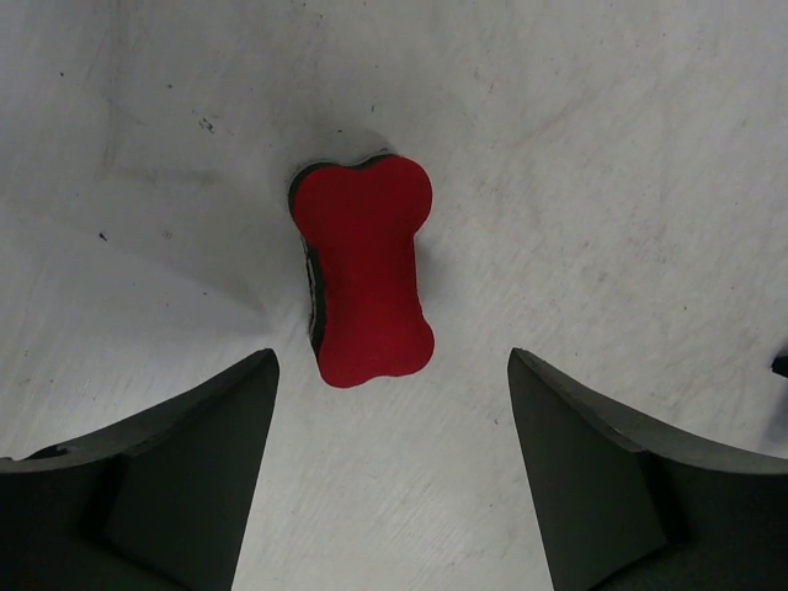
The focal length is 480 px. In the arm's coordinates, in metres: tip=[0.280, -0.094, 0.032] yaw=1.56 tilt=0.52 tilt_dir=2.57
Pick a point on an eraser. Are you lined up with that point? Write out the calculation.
Eraser: pixel (366, 272)
Spot straight below the gripper: (386, 348)
Error right in the image: about -0.005 m
Error up in the image: about 0.027 m
Image right, in the arm's axes = (cos(yaw), sin(yaw)) = (cos(1.56), sin(1.56)) = (0.011, 1.000)
Image up, in the arm's axes = (-sin(yaw), cos(yaw)) = (-1.000, 0.011)
Move = error right * image right + error up * image up = -0.005 * (0.011, 1.000) + 0.027 * (-1.000, 0.011) = (-0.027, -0.005) m
Target = tip + move = (0.280, -0.094) + (-0.027, -0.005) = (0.253, -0.099) m
Length of the move = sqrt((-0.027)^2 + (-0.005)^2) = 0.027 m
Lined up (within 0.02 m)? 0.027 >= 0.02, so no
